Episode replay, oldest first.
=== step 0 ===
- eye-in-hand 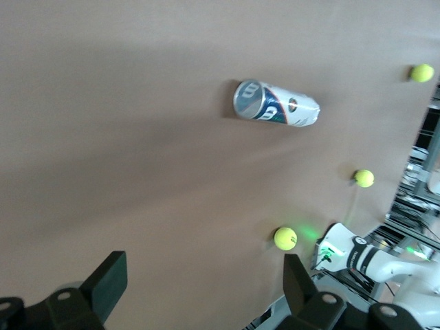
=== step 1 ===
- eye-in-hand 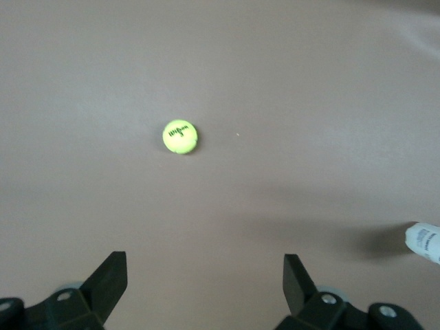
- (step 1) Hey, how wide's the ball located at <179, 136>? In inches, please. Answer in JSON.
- {"result_in": 2.8}
